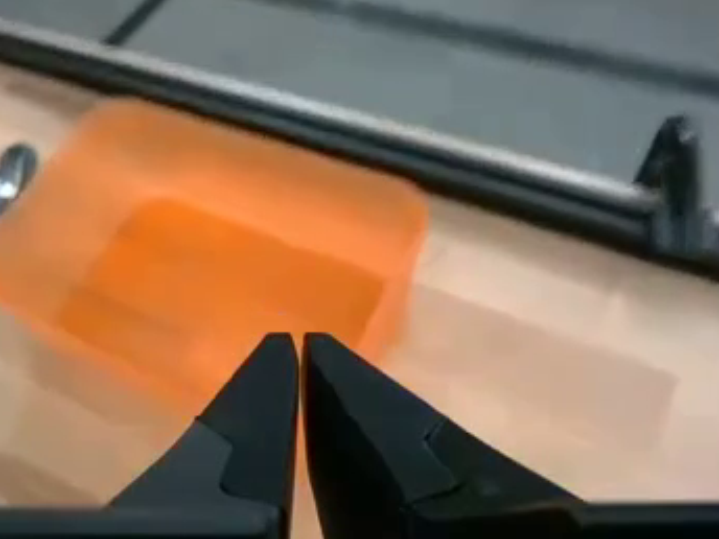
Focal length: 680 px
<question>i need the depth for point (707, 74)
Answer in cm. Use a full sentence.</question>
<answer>The picture puts point (707, 74) at a depth of 158.1 centimeters.</answer>
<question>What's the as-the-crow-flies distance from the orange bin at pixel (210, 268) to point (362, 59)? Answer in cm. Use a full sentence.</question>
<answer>The Euclidean distance from the orange bin at pixel (210, 268) to point (362, 59) measures 141.8 centimeters.</answer>
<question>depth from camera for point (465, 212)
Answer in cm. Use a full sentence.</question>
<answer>Point (465, 212) lies at roughly 36.4 centimeters from the camera.</answer>
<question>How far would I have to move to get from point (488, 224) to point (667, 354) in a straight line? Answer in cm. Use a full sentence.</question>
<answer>Between point (488, 224) and point (667, 354), the distance is 9.9 centimeters.</answer>
